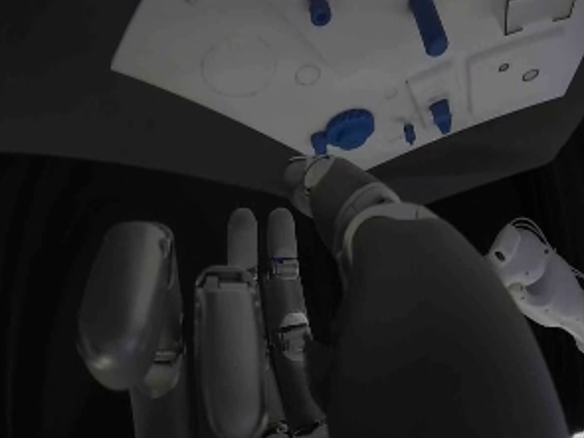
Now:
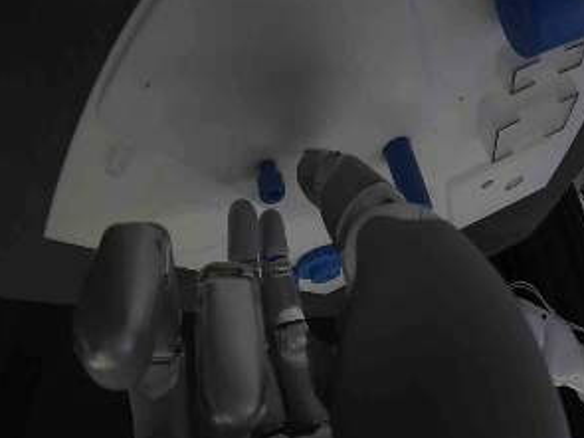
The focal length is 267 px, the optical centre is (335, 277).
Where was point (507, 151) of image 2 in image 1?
[518, 26]
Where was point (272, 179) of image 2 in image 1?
[321, 4]
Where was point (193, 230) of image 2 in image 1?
[241, 75]
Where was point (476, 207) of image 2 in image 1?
[494, 97]
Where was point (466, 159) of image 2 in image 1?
[483, 37]
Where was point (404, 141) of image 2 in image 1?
out of view
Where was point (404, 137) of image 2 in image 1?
out of view
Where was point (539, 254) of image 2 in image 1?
[561, 193]
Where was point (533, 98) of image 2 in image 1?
out of view
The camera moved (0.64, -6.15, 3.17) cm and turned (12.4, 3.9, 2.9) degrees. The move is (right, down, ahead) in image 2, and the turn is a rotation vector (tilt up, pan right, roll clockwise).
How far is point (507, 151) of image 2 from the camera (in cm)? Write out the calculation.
Same point in image 1: (518, 26)
Lens distortion: too large to triangulate
Depth by eye ≈ 16.4 cm
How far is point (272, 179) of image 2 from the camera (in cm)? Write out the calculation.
Same point in image 1: (321, 4)
Lens distortion: too large to triangulate
Depth by eye ≈ 11.9 cm
